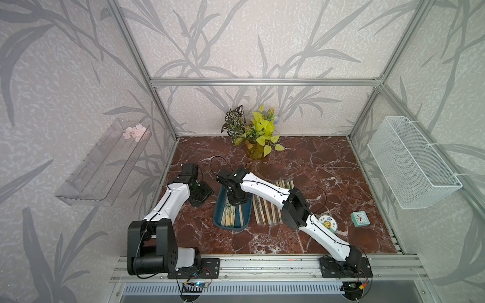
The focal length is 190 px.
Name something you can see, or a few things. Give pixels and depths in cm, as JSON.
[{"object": "small teal alarm clock", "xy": [360, 218], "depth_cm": 86.1}, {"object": "aluminium front rail", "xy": [302, 269], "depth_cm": 76.1}, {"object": "artificial green potted plant", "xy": [257, 134], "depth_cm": 92.9}, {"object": "pink artificial flower", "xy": [139, 133], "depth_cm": 77.0}]
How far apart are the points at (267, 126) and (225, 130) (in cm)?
24.7
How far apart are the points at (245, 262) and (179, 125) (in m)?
0.88
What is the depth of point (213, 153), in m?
1.15
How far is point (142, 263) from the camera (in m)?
0.42
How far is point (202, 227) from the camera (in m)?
0.86
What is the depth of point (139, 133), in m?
0.77
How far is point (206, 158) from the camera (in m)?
1.11
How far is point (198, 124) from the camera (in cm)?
120.9
